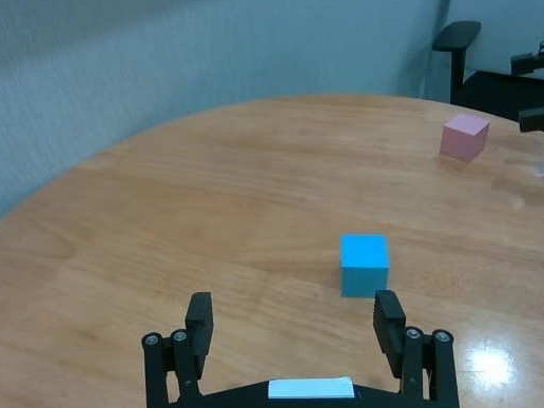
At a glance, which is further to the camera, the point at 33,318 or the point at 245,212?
the point at 245,212

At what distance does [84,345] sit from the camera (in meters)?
0.276

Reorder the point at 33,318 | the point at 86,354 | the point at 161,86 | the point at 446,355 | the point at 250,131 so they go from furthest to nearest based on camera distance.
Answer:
the point at 161,86 > the point at 250,131 > the point at 33,318 > the point at 86,354 > the point at 446,355

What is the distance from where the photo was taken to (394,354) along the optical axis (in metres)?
0.148

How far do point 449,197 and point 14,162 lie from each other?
0.415 m

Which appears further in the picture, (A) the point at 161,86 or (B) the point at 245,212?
(A) the point at 161,86

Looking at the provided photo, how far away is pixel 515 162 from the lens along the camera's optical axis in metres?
0.380

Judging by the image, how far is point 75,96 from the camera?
0.434m

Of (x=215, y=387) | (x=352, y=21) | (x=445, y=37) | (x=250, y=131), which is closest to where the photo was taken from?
(x=215, y=387)

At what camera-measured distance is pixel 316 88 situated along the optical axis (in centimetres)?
82.0

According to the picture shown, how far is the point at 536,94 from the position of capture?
112.7 centimetres

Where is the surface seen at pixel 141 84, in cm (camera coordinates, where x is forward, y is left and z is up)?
(49.5, 15.8, 14.5)

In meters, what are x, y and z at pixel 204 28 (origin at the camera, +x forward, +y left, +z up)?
(0.543, 0.091, 0.234)

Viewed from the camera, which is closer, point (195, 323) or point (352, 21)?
point (195, 323)

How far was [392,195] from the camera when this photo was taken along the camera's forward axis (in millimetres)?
364

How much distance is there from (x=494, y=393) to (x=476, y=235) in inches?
4.91

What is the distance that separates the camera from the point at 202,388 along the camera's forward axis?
0.245m

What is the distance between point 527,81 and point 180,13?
1.100 m

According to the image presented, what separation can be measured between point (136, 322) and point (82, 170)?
0.231 metres

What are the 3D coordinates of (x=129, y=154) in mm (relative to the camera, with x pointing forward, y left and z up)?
(466, 162, 57)

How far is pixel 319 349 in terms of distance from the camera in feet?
0.843

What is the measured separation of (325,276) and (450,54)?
1200mm

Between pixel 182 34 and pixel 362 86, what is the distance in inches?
22.52
